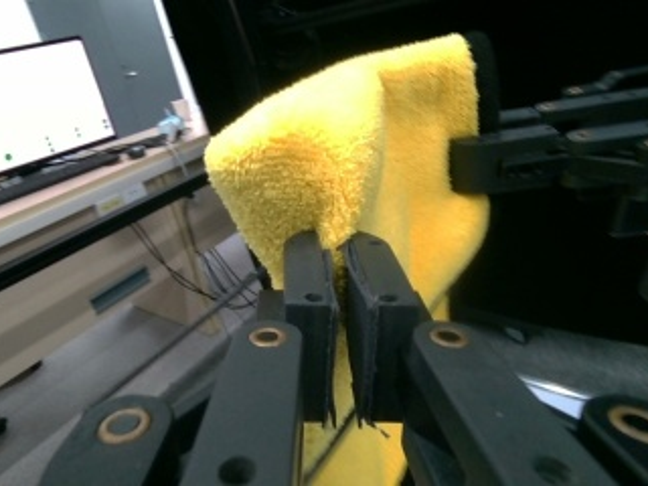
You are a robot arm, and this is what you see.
Is the distance from the camera to the surface at [173, 341] smaller than the distance from the camera to the surface at [21, 106]? Yes or no?
Answer:
No
Is the distance from the camera to the surface at [203, 193] smaller than the distance from the camera to the surface at [138, 203]? Yes or no?
Answer:
No
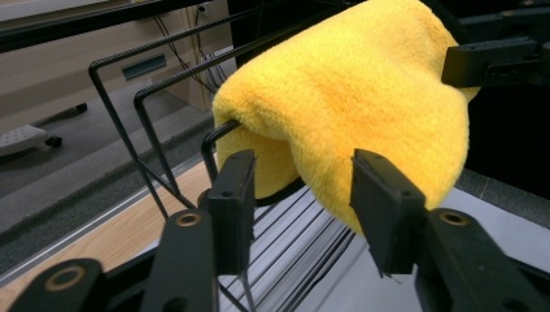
Is the distance from the camera to the surface at [529, 215] smaller than the distance from the camera to the surface at [238, 233]? Yes or no?
Answer:
No
Is the distance from the camera to the surface at [514, 53] smaller than the distance from the camera to the surface at [135, 195]? Yes or no?
Answer:
Yes
